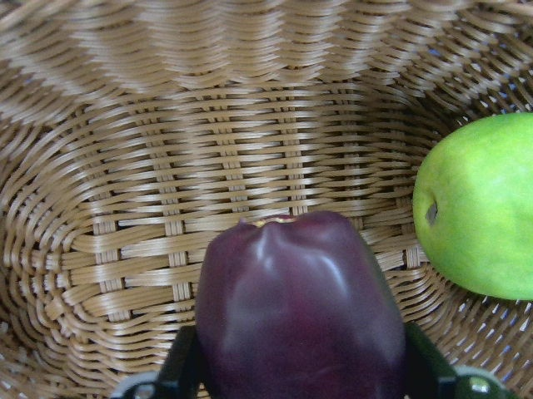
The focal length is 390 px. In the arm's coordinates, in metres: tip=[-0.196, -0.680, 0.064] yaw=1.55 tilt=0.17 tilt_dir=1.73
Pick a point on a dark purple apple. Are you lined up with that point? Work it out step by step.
Dark purple apple: pixel (299, 307)
Spot straight below the gripper: (296, 338)
Offset right in the picture ≈ -0.004 m
Offset up in the picture ≈ 0.022 m
Picture right, in the arm's axes = (cos(yaw), sin(yaw)) = (cos(1.55), sin(1.55)) = (0.021, 1.000)
Picture up, in the arm's axes = (-sin(yaw), cos(yaw)) = (-1.000, 0.021)
Move = offset right × picture right + offset up × picture up = -0.004 × (0.021, 1.000) + 0.022 × (-1.000, 0.021) = (-0.022, -0.004) m
Target = tip + move = (-0.196, -0.680) + (-0.022, -0.004) = (-0.218, -0.684) m
Length of the move = √((-0.022)² + (-0.004)²) = 0.022 m
Lined up (within 0.02 m)? 0.022 ≥ 0.02, so no
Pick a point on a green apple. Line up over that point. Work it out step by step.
Green apple: pixel (479, 208)
Spot straight below the gripper: (296, 338)
Offset right in the picture ≈ 0.072 m
Offset up in the picture ≈ 0.054 m
Picture right, in the arm's axes = (cos(yaw), sin(yaw)) = (cos(1.55), sin(1.55)) = (0.021, 1.000)
Picture up, in the arm's axes = (-sin(yaw), cos(yaw)) = (-1.000, 0.021)
Move = offset right × picture right + offset up × picture up = 0.072 × (0.021, 1.000) + 0.054 × (-1.000, 0.021) = (-0.052, 0.073) m
Target = tip + move = (-0.196, -0.680) + (-0.052, 0.073) = (-0.248, -0.607) m
Length of the move = √((-0.052)² + 0.073²) = 0.090 m
Lined up before moving (within 0.02 m)? 0.090 ≥ 0.02, so no
